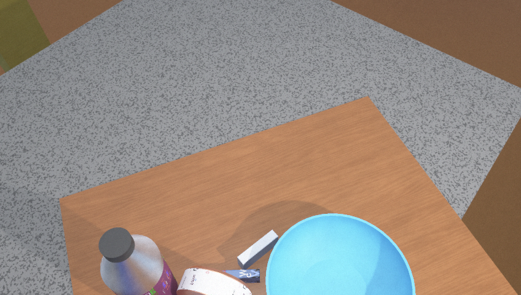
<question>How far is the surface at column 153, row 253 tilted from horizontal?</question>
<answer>approx. 63°</answer>
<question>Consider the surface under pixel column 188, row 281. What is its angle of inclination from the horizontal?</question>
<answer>approx. 40°</answer>
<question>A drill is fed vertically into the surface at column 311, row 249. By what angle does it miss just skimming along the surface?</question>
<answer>approx. 58°</answer>
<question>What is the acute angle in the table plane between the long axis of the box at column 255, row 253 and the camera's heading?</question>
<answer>approx. 51°</answer>
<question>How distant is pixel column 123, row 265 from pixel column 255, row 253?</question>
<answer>approx. 18.9 centimeters</answer>
